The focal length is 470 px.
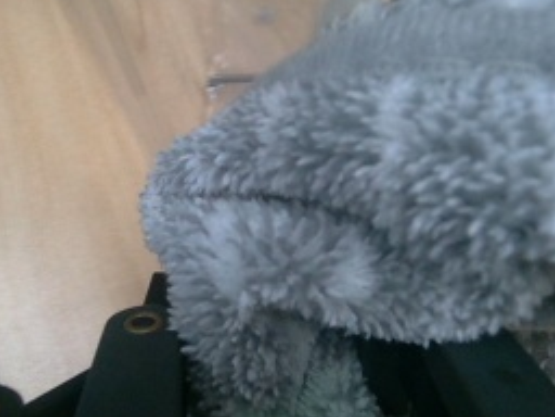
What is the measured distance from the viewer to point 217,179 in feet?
0.255

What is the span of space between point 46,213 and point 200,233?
0.130m

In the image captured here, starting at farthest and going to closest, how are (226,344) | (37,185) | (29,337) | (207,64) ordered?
(207,64) → (37,185) → (29,337) → (226,344)

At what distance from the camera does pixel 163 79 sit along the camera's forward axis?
20.4cm

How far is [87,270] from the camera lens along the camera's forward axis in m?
0.171

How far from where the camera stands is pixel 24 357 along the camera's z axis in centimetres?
15.9

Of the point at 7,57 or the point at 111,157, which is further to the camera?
the point at 7,57

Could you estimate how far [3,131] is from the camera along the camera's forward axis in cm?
19.5

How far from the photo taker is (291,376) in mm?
77

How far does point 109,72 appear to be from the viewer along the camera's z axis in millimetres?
206

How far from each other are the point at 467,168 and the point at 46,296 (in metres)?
0.155

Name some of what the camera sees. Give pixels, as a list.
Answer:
- bunched grey fluffy cloth (426, 177)

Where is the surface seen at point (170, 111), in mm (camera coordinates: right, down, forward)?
(-46, -41, 197)

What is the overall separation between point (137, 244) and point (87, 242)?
2.0 centimetres

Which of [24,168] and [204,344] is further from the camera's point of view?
[24,168]

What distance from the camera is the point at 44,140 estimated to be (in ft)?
0.633

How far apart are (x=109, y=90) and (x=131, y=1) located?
0.052 metres

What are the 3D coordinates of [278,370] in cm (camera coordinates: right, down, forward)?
(0.0, 2.6, 7.5)
